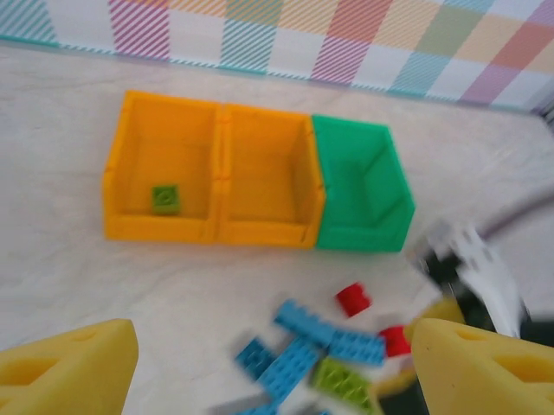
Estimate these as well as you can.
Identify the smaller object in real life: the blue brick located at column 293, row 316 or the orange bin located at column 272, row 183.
The blue brick.
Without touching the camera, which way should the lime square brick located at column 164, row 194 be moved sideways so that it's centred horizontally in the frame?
Right.
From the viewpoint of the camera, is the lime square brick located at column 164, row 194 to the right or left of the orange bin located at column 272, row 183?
Left.
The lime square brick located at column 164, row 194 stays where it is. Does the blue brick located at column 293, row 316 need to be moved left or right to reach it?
Left.
